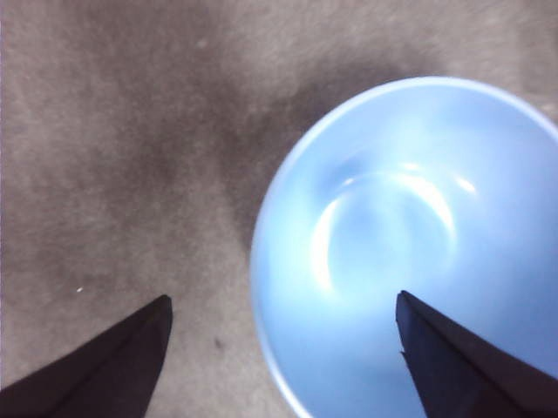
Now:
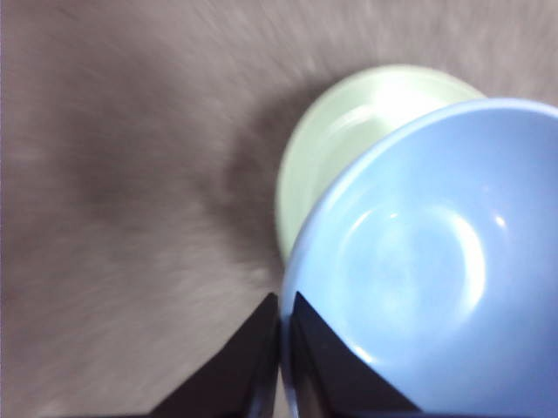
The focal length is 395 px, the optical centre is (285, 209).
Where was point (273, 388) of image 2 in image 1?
on the gripper
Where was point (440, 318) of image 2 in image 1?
out of view
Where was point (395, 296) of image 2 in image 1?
out of view
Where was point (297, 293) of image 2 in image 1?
on the gripper
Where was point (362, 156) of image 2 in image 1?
moved
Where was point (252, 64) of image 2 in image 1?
out of view
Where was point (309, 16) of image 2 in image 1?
out of view
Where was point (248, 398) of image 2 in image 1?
on the gripper
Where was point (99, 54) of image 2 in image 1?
out of view
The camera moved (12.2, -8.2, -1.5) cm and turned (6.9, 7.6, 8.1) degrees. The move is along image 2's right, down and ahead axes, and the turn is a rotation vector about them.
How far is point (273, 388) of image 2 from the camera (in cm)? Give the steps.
Same point in image 1: it moves with the camera, so can't triangulate
Depth: about 10.6 cm
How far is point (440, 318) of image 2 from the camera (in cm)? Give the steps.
Same point in image 1: out of view, so can't triangulate
Depth: about 16.7 cm
